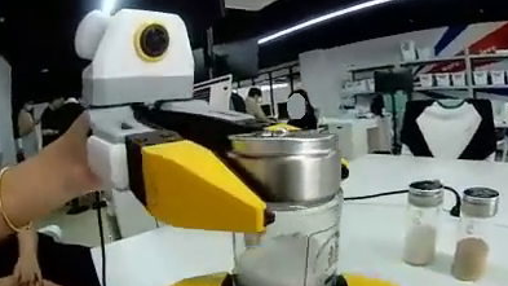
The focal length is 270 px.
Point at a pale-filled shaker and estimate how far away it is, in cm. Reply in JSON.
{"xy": [285, 264], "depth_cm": 8.5}
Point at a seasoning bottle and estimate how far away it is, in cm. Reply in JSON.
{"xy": [481, 202], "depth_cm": 26.7}
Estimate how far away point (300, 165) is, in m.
0.082
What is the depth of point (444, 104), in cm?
111.6
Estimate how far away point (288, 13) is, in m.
4.329
